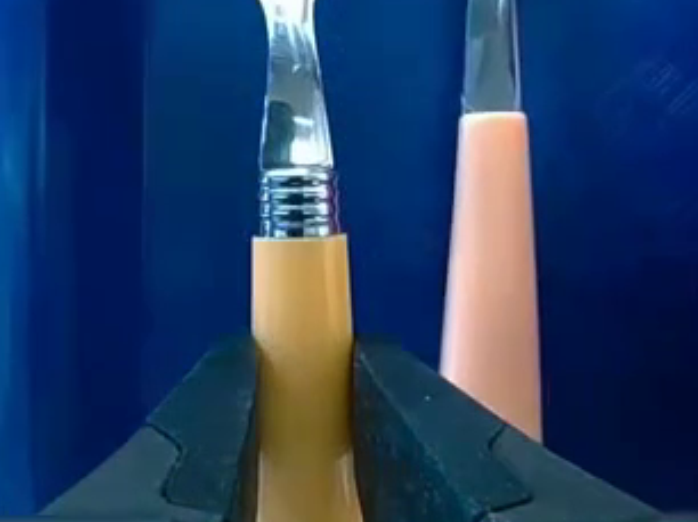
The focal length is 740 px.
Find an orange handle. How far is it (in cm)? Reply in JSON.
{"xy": [489, 347], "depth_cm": 11.8}
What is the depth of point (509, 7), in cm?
12.2
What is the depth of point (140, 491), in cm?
6.1
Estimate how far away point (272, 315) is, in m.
0.097
